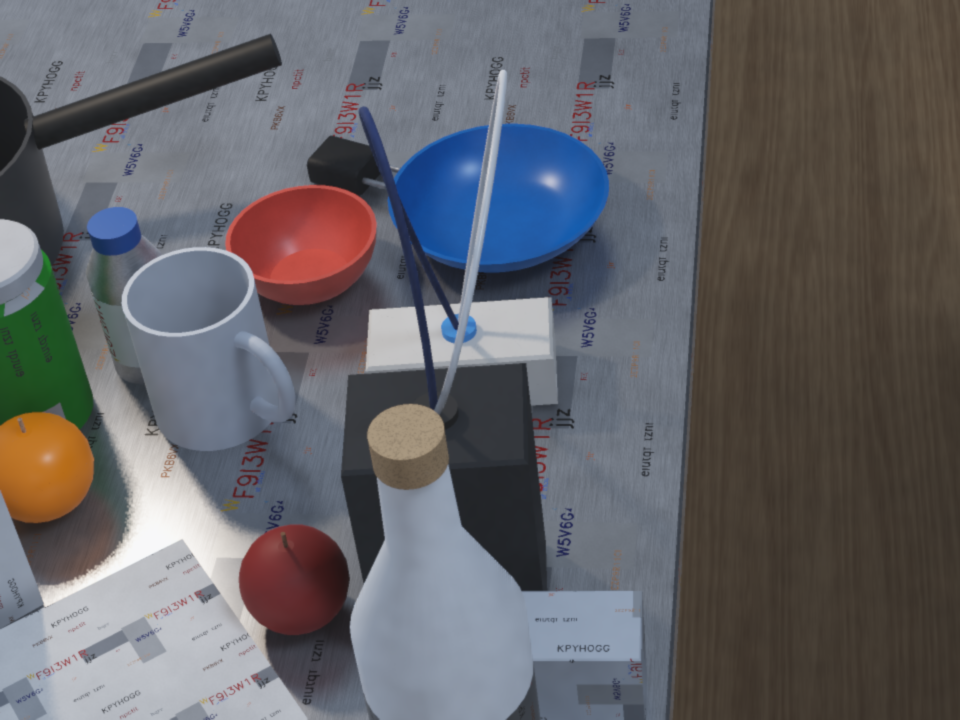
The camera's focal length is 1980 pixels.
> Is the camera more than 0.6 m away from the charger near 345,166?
Yes
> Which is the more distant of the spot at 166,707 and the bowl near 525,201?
bowl near 525,201
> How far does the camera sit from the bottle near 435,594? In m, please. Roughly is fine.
0.80
